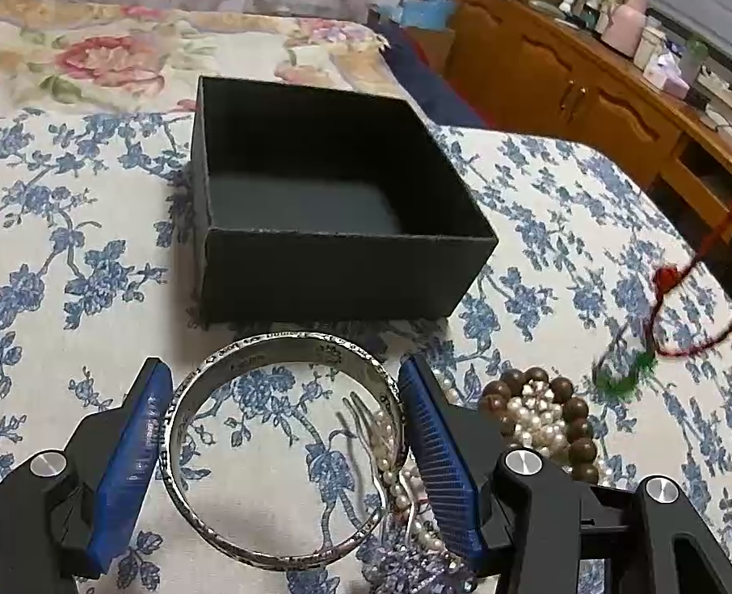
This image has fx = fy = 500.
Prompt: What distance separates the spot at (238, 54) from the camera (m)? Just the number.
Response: 1.056

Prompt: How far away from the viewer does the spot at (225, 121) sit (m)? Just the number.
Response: 0.259

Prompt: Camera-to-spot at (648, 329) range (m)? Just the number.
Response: 0.312

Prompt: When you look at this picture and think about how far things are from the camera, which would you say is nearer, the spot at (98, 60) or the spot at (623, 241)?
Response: spot at (623, 241)

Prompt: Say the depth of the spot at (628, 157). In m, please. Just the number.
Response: 1.297

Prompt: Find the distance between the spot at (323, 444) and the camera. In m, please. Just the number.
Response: 0.192

